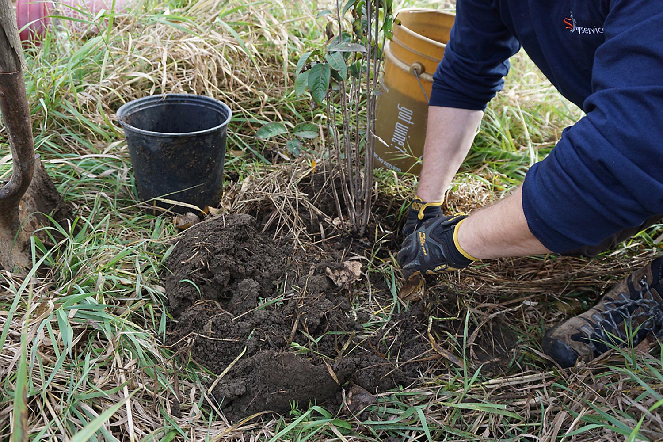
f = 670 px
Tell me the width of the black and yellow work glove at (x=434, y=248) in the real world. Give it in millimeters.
92 mm
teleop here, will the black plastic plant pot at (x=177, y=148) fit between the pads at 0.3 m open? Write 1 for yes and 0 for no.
1
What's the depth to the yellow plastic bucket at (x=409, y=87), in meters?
1.500 m
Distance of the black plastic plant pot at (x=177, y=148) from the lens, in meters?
1.279 m
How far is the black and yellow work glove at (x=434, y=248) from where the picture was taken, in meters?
1.140 m
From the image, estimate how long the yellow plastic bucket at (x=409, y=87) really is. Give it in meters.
0.376 m
